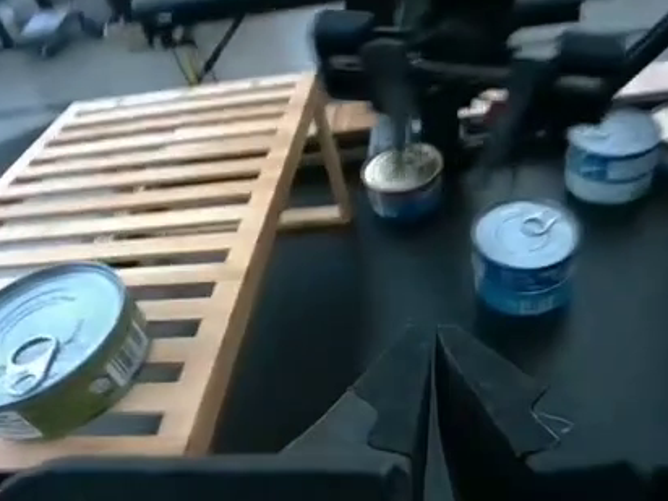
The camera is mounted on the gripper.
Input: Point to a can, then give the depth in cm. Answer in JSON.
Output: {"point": [401, 180], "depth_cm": 54.7}
